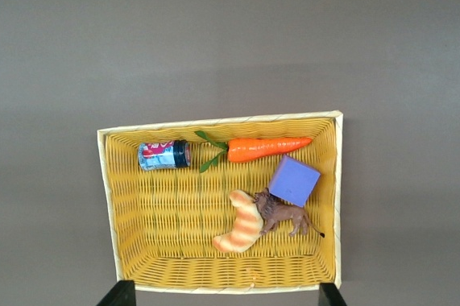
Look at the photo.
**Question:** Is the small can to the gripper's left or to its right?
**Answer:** left

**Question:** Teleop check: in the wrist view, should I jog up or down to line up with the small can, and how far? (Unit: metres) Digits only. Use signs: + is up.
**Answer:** 0.053

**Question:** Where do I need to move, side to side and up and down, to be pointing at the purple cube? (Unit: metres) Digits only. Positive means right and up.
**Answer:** 0.082, 0.017

